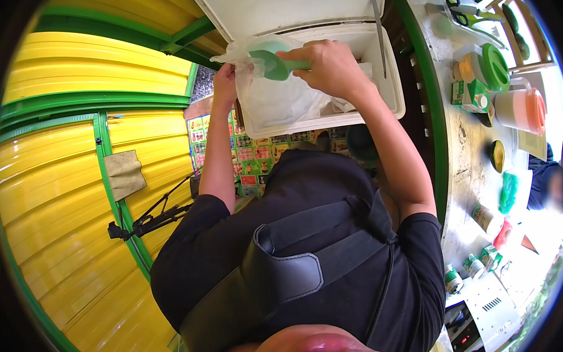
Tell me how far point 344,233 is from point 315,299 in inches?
3.79

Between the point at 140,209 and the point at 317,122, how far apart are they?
1.129 m

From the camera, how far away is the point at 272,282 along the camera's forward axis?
153 millimetres

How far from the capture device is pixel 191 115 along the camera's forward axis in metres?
1.486

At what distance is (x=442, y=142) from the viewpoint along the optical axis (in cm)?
39.8

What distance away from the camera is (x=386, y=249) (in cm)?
19.9

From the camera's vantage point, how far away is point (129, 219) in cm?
82.2

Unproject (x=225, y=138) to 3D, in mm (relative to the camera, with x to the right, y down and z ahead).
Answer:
(-128, -84, 416)

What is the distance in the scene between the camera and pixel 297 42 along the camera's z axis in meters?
0.314

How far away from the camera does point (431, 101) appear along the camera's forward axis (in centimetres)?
39.8

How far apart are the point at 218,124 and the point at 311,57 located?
9.98 inches

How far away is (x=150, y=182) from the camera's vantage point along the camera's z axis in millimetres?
1060

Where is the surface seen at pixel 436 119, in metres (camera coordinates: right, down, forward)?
(0.453, -0.162, 0.403)

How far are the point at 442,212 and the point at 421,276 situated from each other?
43.6 cm

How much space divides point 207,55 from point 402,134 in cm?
76.7

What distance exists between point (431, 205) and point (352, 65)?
10.44 inches

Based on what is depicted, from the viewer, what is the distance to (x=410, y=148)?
0.817ft

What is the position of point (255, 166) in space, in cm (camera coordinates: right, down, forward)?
(-20.1, -6.8, 144.3)
